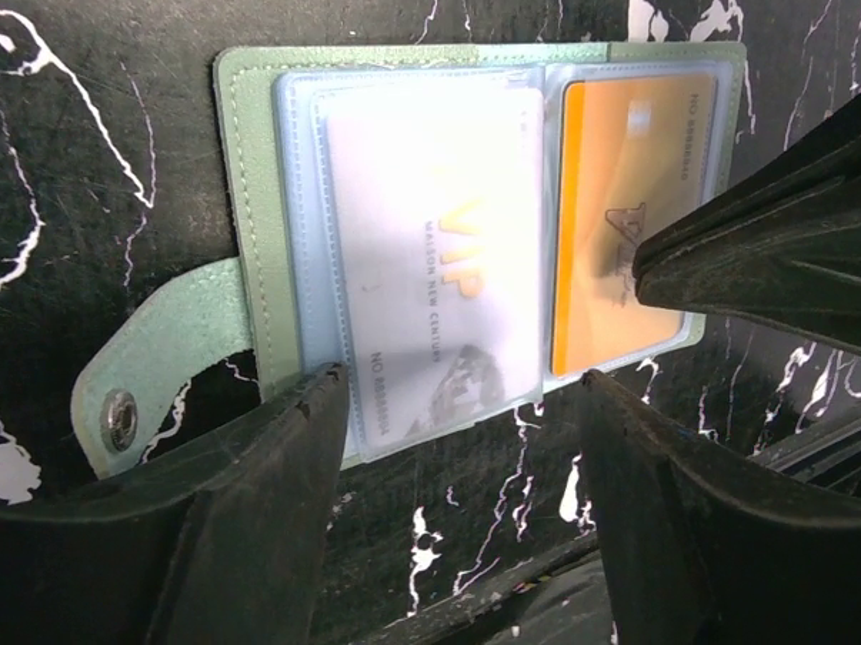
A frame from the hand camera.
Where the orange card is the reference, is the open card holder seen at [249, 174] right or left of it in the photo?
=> left
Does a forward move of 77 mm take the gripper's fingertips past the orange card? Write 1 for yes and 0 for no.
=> 1
